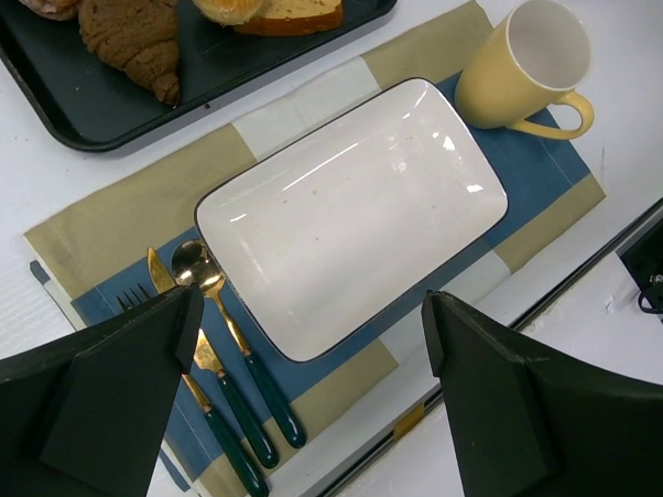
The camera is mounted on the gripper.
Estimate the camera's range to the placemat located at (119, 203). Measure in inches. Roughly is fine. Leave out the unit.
13
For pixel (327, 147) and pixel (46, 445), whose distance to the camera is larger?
pixel (327, 147)
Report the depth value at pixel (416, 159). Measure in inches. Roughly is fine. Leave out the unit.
16
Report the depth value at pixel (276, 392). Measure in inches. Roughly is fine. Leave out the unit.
14
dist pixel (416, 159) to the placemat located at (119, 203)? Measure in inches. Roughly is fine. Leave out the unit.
10
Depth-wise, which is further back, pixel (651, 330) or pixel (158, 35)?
pixel (651, 330)
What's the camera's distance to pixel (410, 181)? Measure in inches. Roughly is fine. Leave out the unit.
15
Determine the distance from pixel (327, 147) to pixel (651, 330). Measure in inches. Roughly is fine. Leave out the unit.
15
